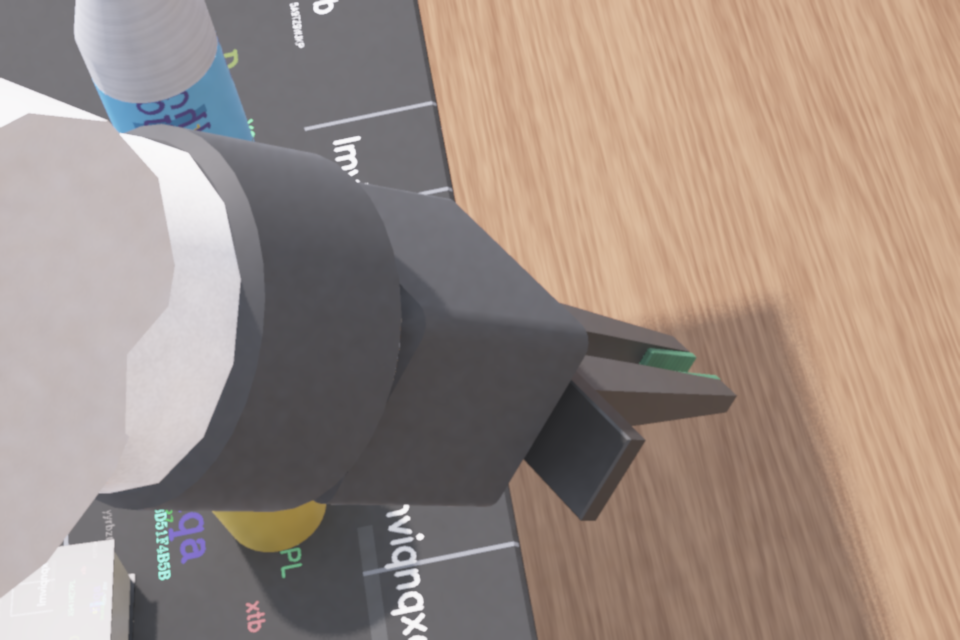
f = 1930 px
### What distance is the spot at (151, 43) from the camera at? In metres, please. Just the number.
0.84

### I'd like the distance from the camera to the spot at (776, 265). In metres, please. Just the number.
1.70

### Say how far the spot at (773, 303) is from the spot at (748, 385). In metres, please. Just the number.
0.09

